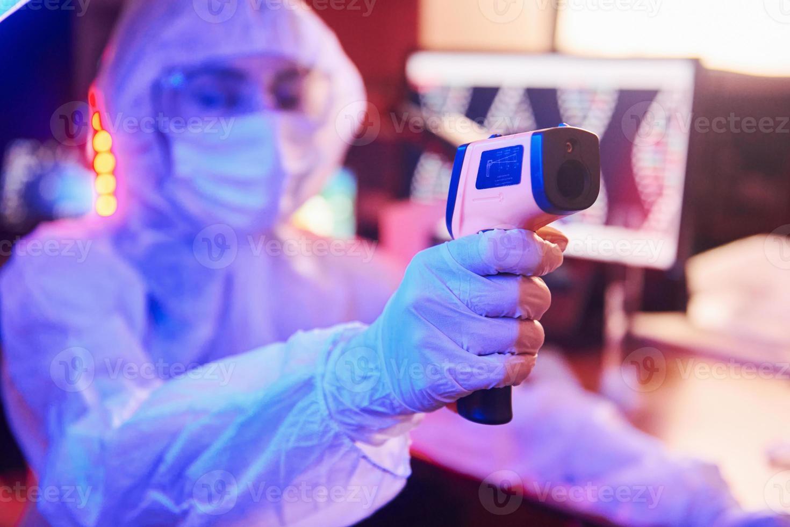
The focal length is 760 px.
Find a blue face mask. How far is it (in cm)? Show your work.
Location: (228, 173)
Opposite edges: (166, 196), (280, 155)
Apparent span = sqrt((280 - 166)**2 + (196 - 155)**2) = 121 px
Real span ~ 10.1 cm
Distance = focal length * real span / apparent span = 760 * 10.1 / 121 = 63.4 cm
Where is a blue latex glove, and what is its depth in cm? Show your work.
Location: (448, 330)
Opposite edges: (334, 415), (564, 237)
Apparent span = sqrt((564 - 334)**2 + (415 - 237)**2) = 291 px
Real span ~ 16.0 cm
Distance = focal length * real span / apparent span = 760 * 16.0 / 291 = 41.8 cm
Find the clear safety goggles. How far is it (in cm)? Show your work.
Location: (244, 88)
Opposite edges: (156, 92), (329, 87)
Apparent span = sqrt((329 - 156)**2 + (92 - 87)**2) = 173 px
Real span ~ 14.6 cm
Distance = focal length * real span / apparent span = 760 * 14.6 / 173 = 64.1 cm
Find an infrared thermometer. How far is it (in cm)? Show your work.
Location: (519, 202)
Opposite edges: (465, 418), (539, 131)
Apparent span = sqrt((539 - 465)**2 + (418 - 131)**2) = 296 px
Real span ~ 15.4 cm
Distance = focal length * real span / apparent span = 760 * 15.4 / 296 = 39.5 cm
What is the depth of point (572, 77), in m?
0.73
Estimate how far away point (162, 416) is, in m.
0.50
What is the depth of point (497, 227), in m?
0.41
